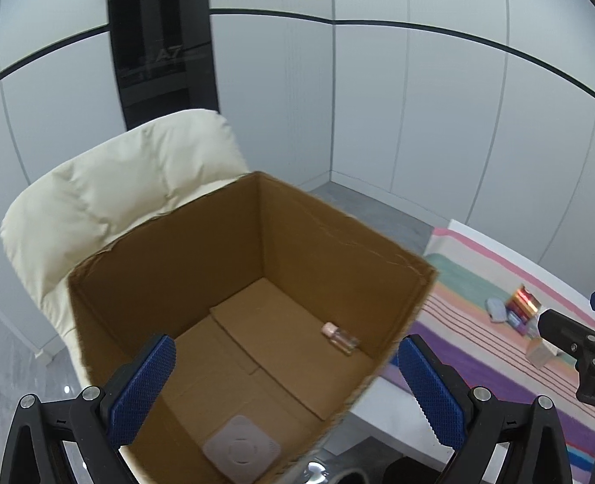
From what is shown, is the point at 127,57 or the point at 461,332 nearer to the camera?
the point at 461,332

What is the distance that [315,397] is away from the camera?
0.325 m

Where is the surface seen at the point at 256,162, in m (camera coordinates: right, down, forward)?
(-0.187, -0.377, 1.206)

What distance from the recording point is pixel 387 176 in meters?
1.416

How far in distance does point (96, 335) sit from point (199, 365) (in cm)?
18.2

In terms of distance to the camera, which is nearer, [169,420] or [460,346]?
[169,420]

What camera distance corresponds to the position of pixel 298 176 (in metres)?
1.475

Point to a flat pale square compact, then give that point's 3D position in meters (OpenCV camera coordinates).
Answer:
(242, 449), at (-0.064, 0.251, 0.246)

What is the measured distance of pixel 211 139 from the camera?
1.597 ft

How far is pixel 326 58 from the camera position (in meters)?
1.186

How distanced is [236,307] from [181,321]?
9.8 cm

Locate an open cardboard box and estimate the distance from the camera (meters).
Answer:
(344,245), 0.321 meters

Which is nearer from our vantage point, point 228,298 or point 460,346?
point 460,346

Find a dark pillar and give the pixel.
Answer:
(158,45)

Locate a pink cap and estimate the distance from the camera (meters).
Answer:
[330, 329], 0.398 meters

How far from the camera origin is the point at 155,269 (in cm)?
30.6

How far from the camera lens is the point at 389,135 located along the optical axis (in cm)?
127.7

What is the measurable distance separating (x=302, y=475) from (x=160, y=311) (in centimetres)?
58.8

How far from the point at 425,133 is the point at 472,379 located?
1.172m

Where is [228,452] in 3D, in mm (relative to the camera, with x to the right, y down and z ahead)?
(-82, 255, 242)

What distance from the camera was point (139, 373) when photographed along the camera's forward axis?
69 mm
